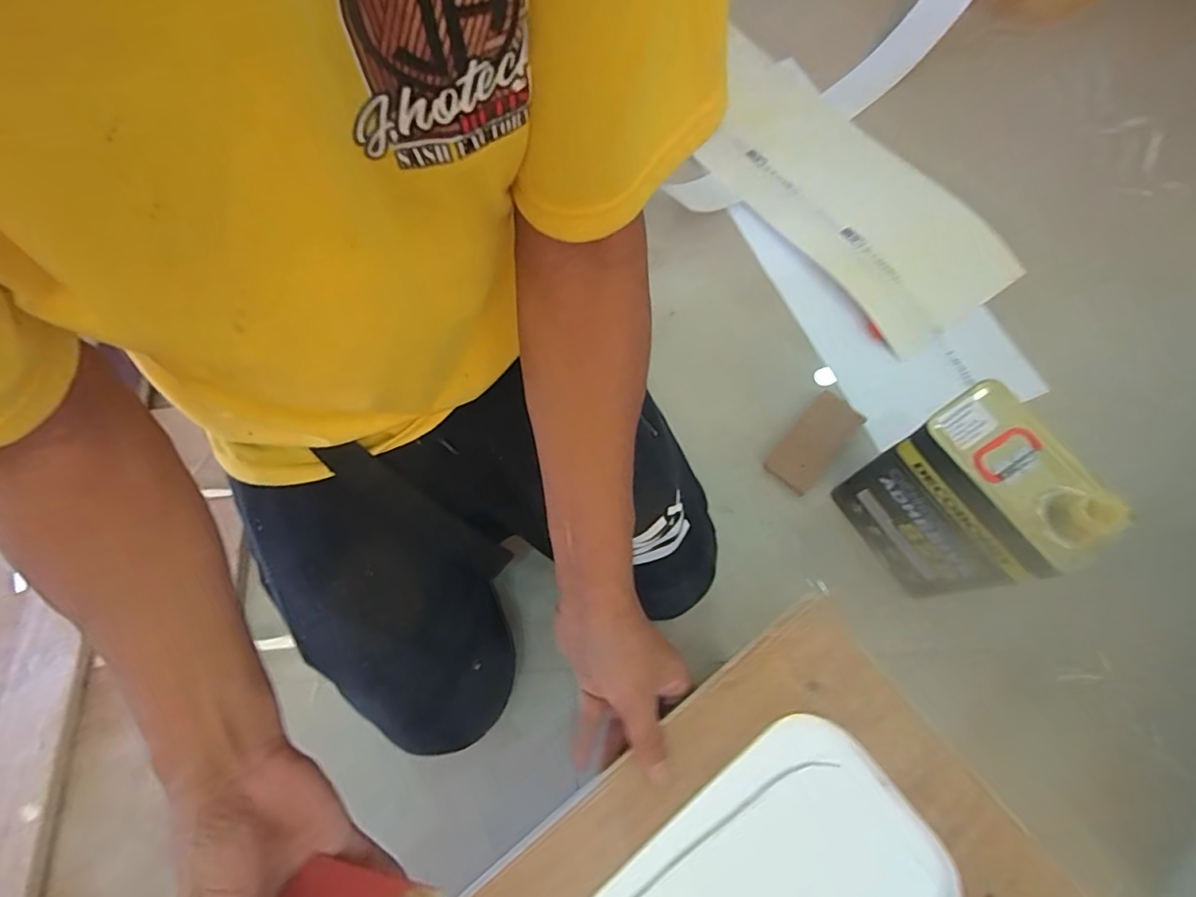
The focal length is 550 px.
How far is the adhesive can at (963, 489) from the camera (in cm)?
55.9
